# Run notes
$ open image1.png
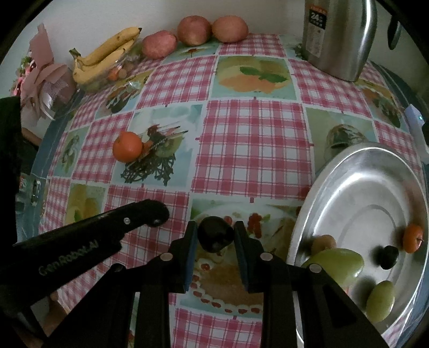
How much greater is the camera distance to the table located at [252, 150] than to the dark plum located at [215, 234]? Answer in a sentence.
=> The distance from the camera to the table located at [252, 150] minus the distance to the dark plum located at [215, 234] comes out to 5.0 cm.
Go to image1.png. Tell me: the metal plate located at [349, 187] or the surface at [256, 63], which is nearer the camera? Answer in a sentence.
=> Between the metal plate located at [349, 187] and the surface at [256, 63], the one more in the foreground is the metal plate located at [349, 187].
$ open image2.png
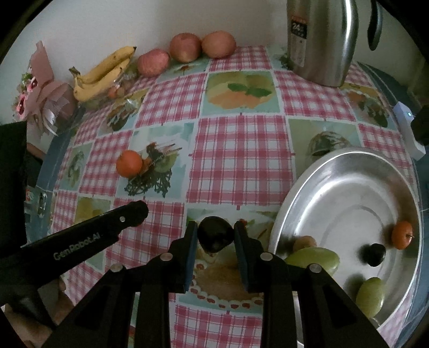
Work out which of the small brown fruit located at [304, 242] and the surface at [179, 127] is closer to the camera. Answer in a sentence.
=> Weighing the small brown fruit located at [304, 242] against the surface at [179, 127] for camera distance, the nearer is the small brown fruit located at [304, 242].
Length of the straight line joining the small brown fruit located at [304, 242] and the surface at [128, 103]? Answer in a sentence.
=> A straight line from the small brown fruit located at [304, 242] to the surface at [128, 103] would be 39.2 cm long.
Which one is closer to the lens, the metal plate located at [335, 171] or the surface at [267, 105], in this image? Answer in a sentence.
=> Of the surface at [267, 105] and the metal plate located at [335, 171], the one nearer the lens is the metal plate located at [335, 171].
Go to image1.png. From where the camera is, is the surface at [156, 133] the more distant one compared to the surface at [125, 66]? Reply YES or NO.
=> NO.
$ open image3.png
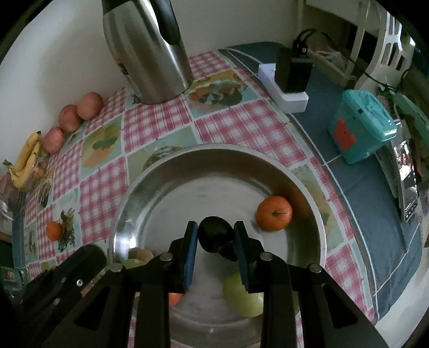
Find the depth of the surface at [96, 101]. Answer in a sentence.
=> The distance between the lens and the surface at [96, 101] is 28.7 cm.
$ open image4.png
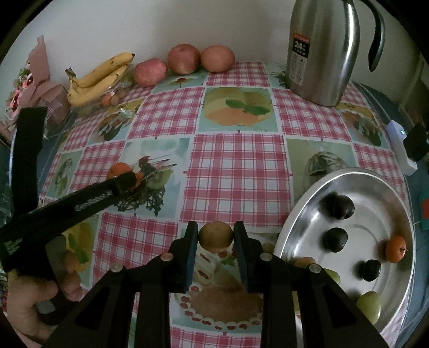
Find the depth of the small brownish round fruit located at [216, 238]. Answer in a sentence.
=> From the look of it, the small brownish round fruit located at [216, 238] is 11.4 cm from the camera.
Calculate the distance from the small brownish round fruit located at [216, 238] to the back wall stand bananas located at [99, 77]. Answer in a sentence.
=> The distance separating the small brownish round fruit located at [216, 238] and the back wall stand bananas located at [99, 77] is roughly 44.9 cm.
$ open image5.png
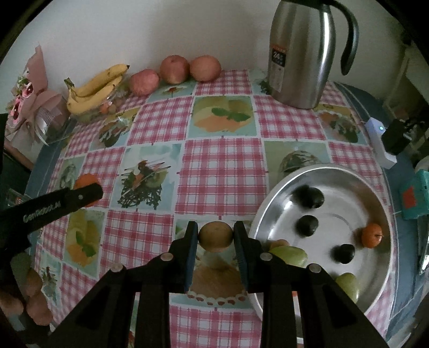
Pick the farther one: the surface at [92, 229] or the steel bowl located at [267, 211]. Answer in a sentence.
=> Of the two, the surface at [92, 229] and the steel bowl located at [267, 211], the farther is the surface at [92, 229].
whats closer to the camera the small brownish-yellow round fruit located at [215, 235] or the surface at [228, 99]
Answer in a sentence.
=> Checking the small brownish-yellow round fruit located at [215, 235] against the surface at [228, 99], the one with less depth is the small brownish-yellow round fruit located at [215, 235].
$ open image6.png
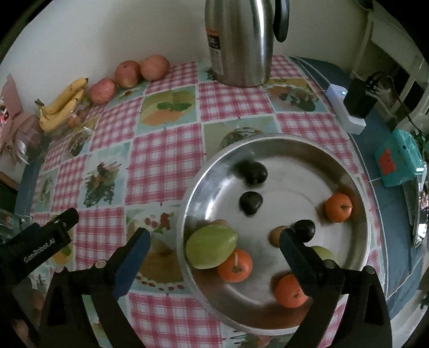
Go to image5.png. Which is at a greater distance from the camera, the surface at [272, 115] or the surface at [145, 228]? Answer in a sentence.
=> Between the surface at [272, 115] and the surface at [145, 228], the one lying at greater depth is the surface at [272, 115].
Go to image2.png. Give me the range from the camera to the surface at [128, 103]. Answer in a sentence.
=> In camera coordinates, the surface at [128, 103] has a depth of 29.4 cm.
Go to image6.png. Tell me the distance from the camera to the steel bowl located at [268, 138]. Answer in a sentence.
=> The picture puts the steel bowl located at [268, 138] at a depth of 18.8 cm.
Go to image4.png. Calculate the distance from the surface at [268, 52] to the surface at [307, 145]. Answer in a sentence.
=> The vector from the surface at [268, 52] to the surface at [307, 145] has a length of 27.5 cm.
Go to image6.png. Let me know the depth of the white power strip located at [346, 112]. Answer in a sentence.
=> From the look of it, the white power strip located at [346, 112] is 20.1 cm from the camera.
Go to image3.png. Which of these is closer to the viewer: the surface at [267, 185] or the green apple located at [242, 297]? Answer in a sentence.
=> From the camera's viewpoint, the closer of the surface at [267, 185] and the green apple located at [242, 297] is the green apple located at [242, 297].
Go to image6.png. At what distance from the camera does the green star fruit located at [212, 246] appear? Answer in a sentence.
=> The scene depth at the green star fruit located at [212, 246] is 13.2 cm.
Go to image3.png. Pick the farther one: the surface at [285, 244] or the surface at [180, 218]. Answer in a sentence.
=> Of the surface at [285, 244] and the surface at [180, 218], the one with the larger depth is the surface at [180, 218].
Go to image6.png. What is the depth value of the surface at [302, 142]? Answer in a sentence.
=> The surface at [302, 142] has a depth from the camera of 18.2 cm.
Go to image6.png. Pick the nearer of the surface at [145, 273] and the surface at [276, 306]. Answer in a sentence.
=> Of the two, the surface at [145, 273] and the surface at [276, 306], the one nearest the camera is the surface at [276, 306].
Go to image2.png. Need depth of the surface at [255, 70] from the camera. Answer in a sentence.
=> In camera coordinates, the surface at [255, 70] has a depth of 24.1 cm.
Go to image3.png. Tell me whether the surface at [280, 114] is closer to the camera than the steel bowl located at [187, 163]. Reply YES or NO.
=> NO.
